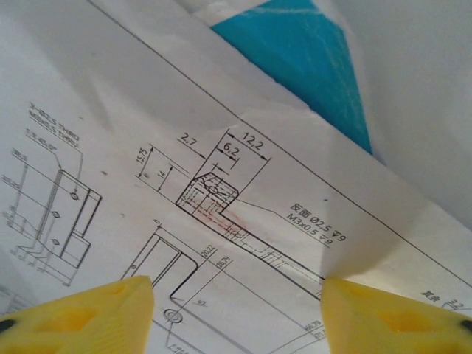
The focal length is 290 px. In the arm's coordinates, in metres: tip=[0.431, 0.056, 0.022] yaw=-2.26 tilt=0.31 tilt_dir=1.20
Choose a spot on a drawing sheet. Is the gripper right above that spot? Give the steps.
Drawing sheet: at (221, 206)
Going straight down, the gripper lands at: (243, 275)
Gap right in the image ≈ -0.007 m
Gap up in the image ≈ 0.028 m
Image right, in the arm's axes = (cos(yaw), sin(yaw)) = (cos(-2.26), sin(-2.26)) = (-0.636, -0.772)
Image up, in the arm's axes = (-sin(yaw), cos(yaw)) = (0.772, -0.636)
Move = gap right · image right + gap up · image up = -0.007 · (-0.636, -0.772) + 0.028 · (0.772, -0.636) = (0.026, -0.012) m
New position = tip + move = (0.431, 0.056) + (0.026, -0.012) = (0.457, 0.044) m
Length of the move = √(0.026² + (-0.012)²) = 0.029 m
Lined up (within 0.02 m)? 0.029 ≥ 0.02, so no
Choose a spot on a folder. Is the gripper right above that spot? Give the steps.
Folder: at (303, 59)
Going straight down, the gripper lands at: (243, 275)
Gap right in the image ≈ 0.012 m
Gap up in the image ≈ 0.070 m
Image right, in the arm's axes = (cos(yaw), sin(yaw)) = (cos(-2.26), sin(-2.26)) = (-0.636, -0.772)
Image up, in the arm's axes = (-sin(yaw), cos(yaw)) = (0.772, -0.636)
Move = gap right · image right + gap up · image up = 0.012 · (-0.636, -0.772) + 0.070 · (0.772, -0.636) = (0.046, -0.054) m
New position = tip + move = (0.431, 0.056) + (0.046, -0.054) = (0.477, 0.002) m
Length of the move = √(0.046² + (-0.054)²) = 0.071 m
Lined up (within 0.02 m)? 0.071 ≥ 0.02, so no
